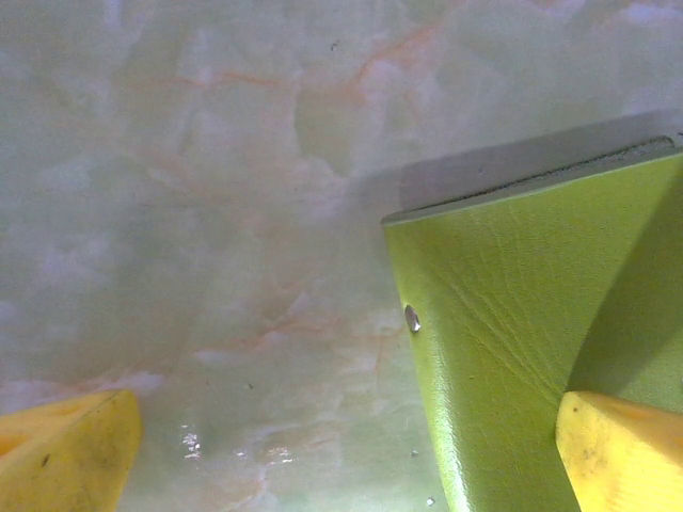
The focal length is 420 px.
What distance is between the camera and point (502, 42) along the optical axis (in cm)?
9.7

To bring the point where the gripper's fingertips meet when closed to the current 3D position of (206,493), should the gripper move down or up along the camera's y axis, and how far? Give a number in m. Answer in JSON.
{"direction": "down", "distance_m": 0.027}

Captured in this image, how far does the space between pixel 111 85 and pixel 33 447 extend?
7.1 cm

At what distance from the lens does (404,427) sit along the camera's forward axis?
10.3cm

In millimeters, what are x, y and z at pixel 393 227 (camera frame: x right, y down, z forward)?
(11, -6, 86)

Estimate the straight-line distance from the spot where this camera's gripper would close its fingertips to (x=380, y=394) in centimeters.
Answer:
1.1

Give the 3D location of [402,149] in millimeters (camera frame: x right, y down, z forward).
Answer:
(14, -25, 97)

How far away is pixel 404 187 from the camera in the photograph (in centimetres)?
9.8

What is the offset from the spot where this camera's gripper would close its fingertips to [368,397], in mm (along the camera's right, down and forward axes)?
(5, 5, 6)

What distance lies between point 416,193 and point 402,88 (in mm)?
24

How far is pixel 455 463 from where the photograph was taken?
0.090 meters

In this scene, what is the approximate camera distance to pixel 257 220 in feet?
0.312

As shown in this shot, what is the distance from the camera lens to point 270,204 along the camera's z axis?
95 mm

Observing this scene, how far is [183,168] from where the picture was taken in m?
0.093

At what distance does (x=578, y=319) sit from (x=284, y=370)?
66 millimetres

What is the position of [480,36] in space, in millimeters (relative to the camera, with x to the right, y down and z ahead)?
(32, -51, 97)

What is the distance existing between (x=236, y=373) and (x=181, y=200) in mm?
42

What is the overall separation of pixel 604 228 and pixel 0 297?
13.1 centimetres

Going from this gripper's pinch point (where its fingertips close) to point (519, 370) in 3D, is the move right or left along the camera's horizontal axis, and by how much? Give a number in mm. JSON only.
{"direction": "right", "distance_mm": 37}

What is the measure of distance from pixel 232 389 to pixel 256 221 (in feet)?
0.131

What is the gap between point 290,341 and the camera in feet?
0.322

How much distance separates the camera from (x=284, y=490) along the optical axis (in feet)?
0.332
